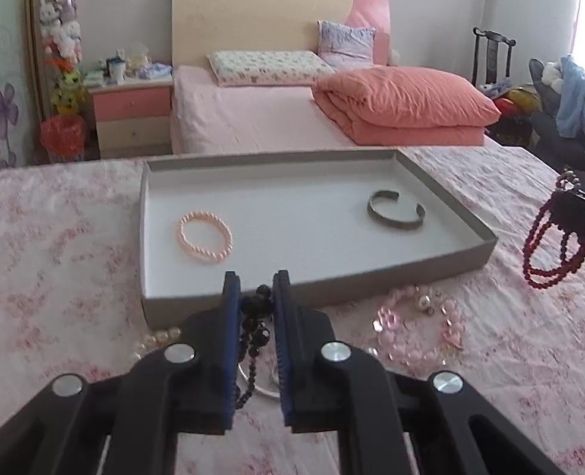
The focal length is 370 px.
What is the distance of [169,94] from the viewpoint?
1.761m

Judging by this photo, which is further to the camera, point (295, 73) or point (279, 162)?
point (295, 73)

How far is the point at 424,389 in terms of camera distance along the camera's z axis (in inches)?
2.77

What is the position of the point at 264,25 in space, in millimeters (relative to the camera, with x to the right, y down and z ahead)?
(-148, -1284, 1955)

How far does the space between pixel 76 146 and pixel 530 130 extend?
9.396ft

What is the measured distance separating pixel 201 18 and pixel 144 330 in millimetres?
2096

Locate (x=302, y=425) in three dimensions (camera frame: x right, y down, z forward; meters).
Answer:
(0.003, 0.040, 0.070)

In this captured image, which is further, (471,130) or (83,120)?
(83,120)

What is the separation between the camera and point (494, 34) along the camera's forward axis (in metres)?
2.086

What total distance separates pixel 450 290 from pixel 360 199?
155 mm

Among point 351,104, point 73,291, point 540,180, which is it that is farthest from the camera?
point 351,104

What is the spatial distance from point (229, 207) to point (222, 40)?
76.78 inches

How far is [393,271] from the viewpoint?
0.284 meters

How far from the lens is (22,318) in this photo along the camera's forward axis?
223 mm

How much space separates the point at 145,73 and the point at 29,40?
30.97 inches

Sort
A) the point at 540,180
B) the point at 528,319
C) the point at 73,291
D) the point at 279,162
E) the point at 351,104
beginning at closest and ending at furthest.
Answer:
the point at 73,291 < the point at 528,319 < the point at 279,162 < the point at 540,180 < the point at 351,104

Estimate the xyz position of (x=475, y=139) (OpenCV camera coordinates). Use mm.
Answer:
(797, -394, 1394)

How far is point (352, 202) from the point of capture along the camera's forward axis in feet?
1.343

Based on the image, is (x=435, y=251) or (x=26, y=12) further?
(x=26, y=12)

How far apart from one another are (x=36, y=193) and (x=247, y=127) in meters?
1.051

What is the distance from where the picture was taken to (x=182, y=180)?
0.391m

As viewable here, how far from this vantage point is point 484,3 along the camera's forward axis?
2403 millimetres

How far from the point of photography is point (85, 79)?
1616mm
